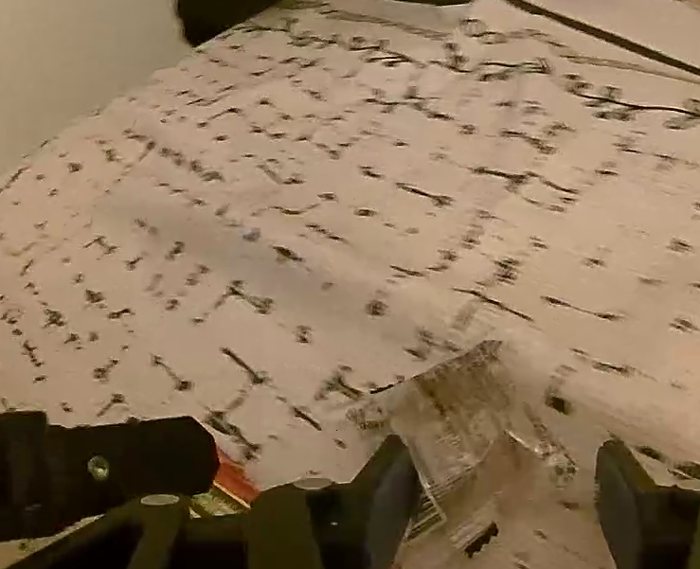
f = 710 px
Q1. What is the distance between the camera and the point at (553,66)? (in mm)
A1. 305

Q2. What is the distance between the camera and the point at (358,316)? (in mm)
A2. 228

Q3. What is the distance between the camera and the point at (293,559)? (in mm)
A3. 76

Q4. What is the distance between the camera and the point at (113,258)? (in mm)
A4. 311

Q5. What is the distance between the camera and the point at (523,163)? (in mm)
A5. 260

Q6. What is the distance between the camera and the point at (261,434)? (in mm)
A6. 210

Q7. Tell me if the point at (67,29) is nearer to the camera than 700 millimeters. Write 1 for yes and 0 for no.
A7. 0

